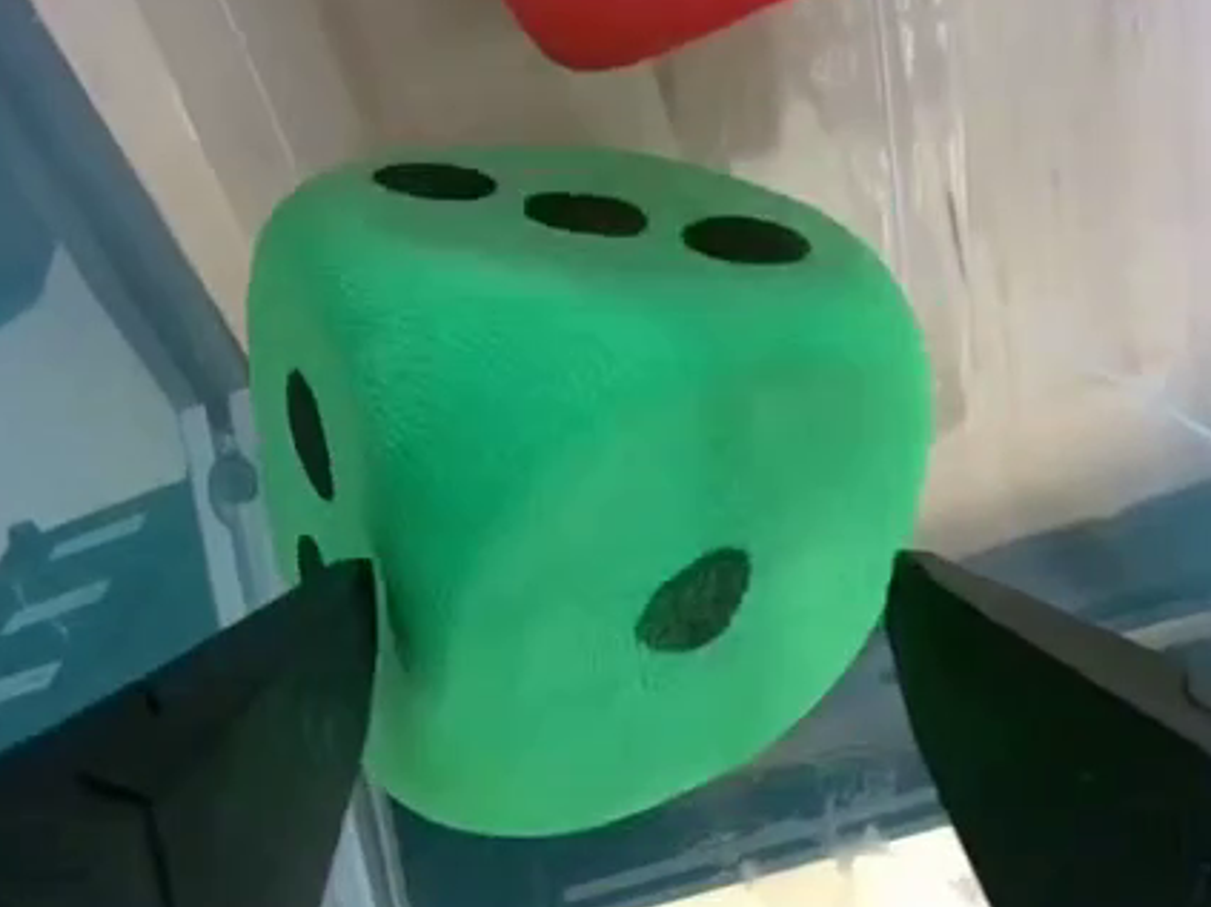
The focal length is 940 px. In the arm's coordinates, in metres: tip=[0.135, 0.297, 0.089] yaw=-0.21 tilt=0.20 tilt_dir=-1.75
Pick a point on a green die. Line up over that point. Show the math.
Green die: pixel (585, 484)
Where the gripper would land: (654, 609)
Error right in the picture ≈ -0.008 m
Error up in the picture ≈ 0.019 m
Picture right, in the arm's axes = (cos(yaw), sin(yaw)) = (cos(-0.21), sin(-0.21)) = (0.978, -0.208)
Picture up, in the arm's axes = (-sin(yaw), cos(yaw)) = (0.208, 0.978)
Move = error right × picture right + error up × picture up = -0.008 × (0.978, -0.208) + 0.019 × (0.208, 0.978) = (-0.004, 0.020) m
Target = tip + move = (0.135, 0.297) + (-0.004, 0.020) = (0.131, 0.317) m
Distance to move = √((-0.004)² + 0.020²) = 0.02040 m
Lined up before the move (within 0.02 m)? 0.02040 ≥ 0.02, so no
